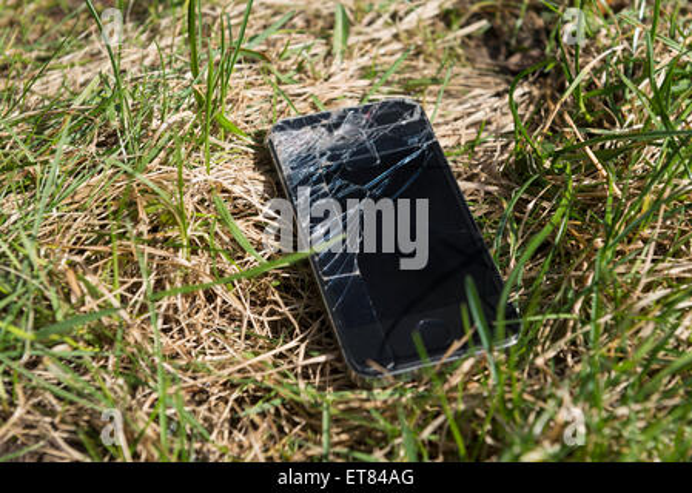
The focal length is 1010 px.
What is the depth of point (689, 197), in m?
0.350
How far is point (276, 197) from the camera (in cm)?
37.8
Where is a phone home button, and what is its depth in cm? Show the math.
Position in the image: (433, 333)
Edges: (416, 324), (449, 344)
Span in pixels = √((449 - 416)² + (344 - 324)²) = 39 px
Physical span ≈ 1.3 cm
Distance = focal length × physical span / span in pixels = 1010 × 1.3 / 39 = 33.7 cm
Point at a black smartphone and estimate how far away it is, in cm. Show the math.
Position in the image: (390, 238)
Edges: (325, 114), (452, 358)
Span in pixels = √((452 - 325)² + (358 - 114)²) = 275 px
Physical span ≈ 9.6 cm
Distance = focal length × physical span / span in pixels = 1010 × 9.6 / 275 = 35.3 cm
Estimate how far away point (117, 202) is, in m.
0.355
